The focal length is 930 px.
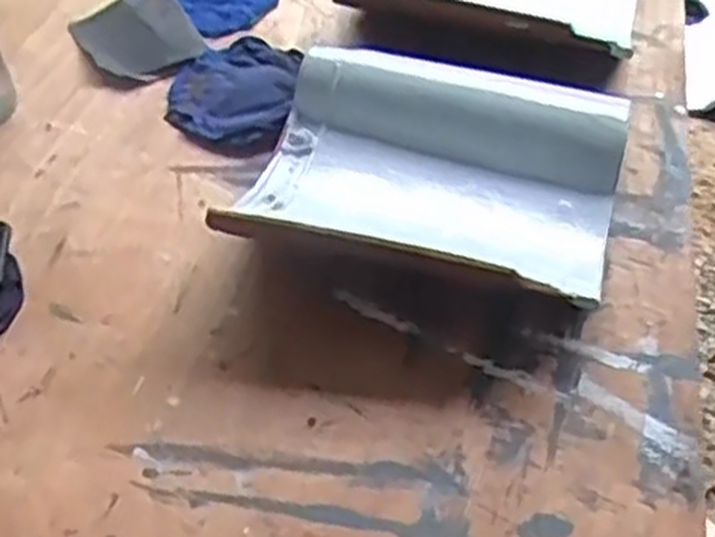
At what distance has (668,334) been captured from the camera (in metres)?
0.758

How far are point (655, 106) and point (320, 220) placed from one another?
0.413 meters

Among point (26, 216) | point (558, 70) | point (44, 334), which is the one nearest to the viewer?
point (44, 334)

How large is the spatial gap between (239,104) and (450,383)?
15.49 inches

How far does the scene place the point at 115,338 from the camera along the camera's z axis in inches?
30.69

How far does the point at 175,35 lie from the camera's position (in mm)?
1050

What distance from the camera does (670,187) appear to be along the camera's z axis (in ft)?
2.855

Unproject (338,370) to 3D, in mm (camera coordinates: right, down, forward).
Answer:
(-14, 81, 746)

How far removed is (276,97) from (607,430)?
48.2 centimetres

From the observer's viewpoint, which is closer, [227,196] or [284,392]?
[284,392]

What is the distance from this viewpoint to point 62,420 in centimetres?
73.5

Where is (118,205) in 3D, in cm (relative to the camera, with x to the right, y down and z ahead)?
(-21.7, -5.7, 88.3)

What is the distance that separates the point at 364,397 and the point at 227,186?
0.892 ft

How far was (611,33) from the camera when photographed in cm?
104.8

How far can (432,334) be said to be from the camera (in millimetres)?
768

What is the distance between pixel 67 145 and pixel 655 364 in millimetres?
588

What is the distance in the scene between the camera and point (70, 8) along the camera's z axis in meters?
1.105

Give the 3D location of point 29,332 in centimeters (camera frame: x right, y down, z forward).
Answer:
(-26.5, 5.2, 79.0)

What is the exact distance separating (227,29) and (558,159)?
43.4cm

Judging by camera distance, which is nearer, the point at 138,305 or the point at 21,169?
the point at 138,305

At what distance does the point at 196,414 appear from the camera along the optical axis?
2.399ft

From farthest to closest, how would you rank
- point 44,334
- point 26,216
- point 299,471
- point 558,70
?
point 558,70, point 26,216, point 44,334, point 299,471
